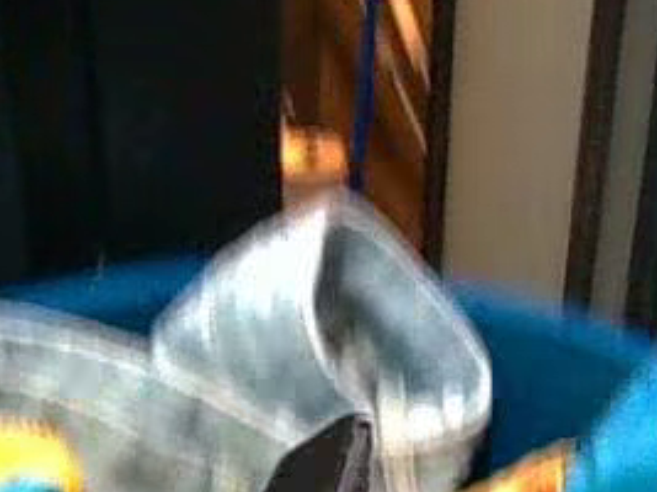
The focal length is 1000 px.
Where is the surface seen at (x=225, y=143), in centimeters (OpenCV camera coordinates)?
(-4.8, -4.7, 47.5)

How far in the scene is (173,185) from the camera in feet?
1.517

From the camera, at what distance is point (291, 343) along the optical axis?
1.110ft

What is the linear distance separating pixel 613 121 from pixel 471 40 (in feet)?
0.803

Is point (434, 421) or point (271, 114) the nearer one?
point (434, 421)

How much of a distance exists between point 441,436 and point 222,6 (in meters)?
0.216

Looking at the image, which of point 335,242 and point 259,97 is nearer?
point 335,242

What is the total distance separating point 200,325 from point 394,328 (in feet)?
0.291

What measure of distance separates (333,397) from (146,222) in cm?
15.7

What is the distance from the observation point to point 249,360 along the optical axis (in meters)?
0.341

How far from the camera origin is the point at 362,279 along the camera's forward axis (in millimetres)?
405

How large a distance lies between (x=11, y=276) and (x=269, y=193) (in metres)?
0.134

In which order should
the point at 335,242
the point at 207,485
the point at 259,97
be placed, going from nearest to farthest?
1. the point at 207,485
2. the point at 335,242
3. the point at 259,97

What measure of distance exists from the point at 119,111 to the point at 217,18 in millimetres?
63

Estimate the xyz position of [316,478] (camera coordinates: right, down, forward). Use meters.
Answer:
(-0.001, 0.022, 0.094)

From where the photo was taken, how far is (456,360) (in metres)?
0.395

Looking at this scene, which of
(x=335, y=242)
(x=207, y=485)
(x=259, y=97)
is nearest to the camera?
(x=207, y=485)

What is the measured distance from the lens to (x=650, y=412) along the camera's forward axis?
0.975ft

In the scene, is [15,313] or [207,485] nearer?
[207,485]

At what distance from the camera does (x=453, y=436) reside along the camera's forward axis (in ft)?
1.228

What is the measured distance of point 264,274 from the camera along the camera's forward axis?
0.353 metres

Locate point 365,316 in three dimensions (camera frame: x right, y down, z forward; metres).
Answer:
(0.015, 0.029, 0.408)

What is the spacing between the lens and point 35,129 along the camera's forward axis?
0.413m
